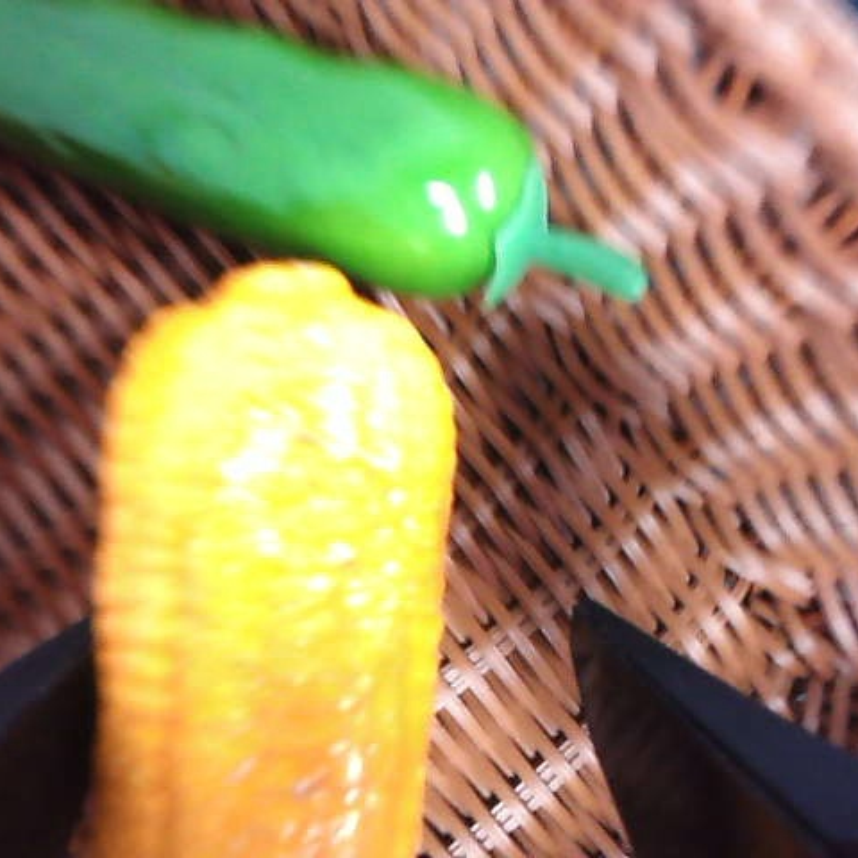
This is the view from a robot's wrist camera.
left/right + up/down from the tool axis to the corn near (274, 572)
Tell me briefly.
10 mm left and 23 mm up, then it's aligned.
